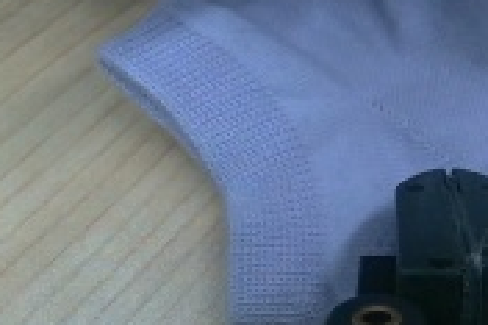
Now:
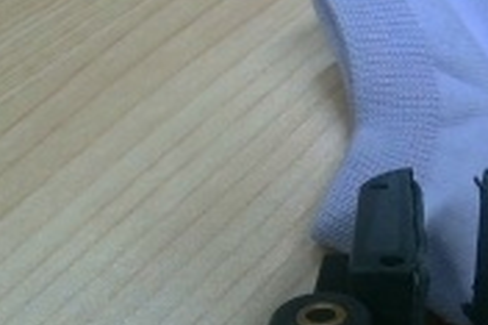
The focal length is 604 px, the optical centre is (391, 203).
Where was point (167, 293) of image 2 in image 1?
out of view
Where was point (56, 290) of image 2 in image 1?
out of view
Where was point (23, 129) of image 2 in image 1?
out of view
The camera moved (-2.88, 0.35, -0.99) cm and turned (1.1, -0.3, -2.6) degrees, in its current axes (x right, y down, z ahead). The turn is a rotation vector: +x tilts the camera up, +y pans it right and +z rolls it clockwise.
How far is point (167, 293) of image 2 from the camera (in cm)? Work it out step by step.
In image 1: out of view, so can't triangulate
Depth ≈ 11.8 cm
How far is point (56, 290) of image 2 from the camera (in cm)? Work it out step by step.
In image 1: out of view, so can't triangulate
Depth ≈ 11.8 cm
